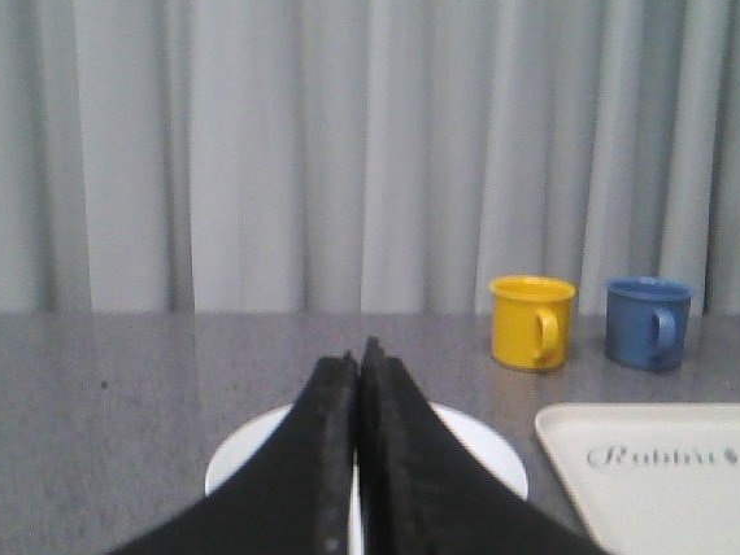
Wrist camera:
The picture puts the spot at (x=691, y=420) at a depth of 475 mm.
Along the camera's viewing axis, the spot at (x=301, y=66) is 705 mm out.
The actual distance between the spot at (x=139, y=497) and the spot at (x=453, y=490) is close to 351 mm.
